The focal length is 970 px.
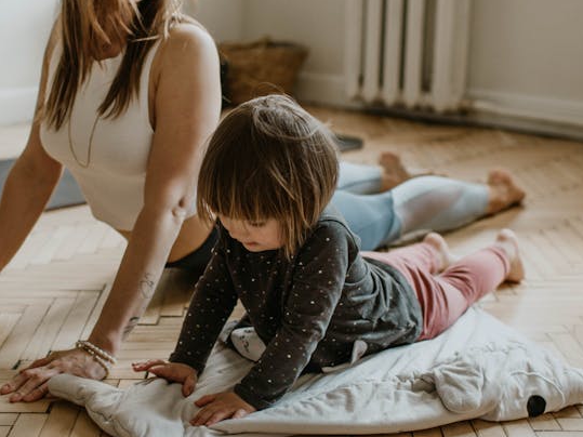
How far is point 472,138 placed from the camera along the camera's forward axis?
393 cm

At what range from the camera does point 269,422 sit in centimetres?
148

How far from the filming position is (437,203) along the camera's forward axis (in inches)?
99.6

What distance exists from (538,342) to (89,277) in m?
1.01

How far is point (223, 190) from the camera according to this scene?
140 cm

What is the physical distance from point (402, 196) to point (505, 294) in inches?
16.0

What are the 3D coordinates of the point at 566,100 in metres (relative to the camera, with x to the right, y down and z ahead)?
(1.07, -0.46, 3.84)

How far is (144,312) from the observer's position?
188 centimetres

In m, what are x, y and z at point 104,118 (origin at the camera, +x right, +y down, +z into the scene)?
(-0.34, -0.18, 1.75)

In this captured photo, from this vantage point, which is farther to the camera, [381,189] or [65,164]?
[381,189]

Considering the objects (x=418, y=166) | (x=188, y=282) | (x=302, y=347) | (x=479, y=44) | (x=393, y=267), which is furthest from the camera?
(x=479, y=44)

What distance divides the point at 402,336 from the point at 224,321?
33cm

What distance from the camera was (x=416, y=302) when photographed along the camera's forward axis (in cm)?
178

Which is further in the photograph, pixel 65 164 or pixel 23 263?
pixel 23 263

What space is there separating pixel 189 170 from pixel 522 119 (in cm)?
263

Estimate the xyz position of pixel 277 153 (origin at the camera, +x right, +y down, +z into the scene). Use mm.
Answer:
(-20, -94, 1389)

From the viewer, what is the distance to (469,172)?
3361 millimetres

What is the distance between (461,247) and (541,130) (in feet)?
5.36

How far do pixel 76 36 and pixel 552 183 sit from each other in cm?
192

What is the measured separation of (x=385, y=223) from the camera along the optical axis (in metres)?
2.35

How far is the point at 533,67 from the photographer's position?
12.9ft

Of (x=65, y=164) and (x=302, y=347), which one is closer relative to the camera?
(x=302, y=347)

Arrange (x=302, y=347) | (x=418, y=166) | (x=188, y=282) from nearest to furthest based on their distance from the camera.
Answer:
(x=302, y=347) < (x=188, y=282) < (x=418, y=166)
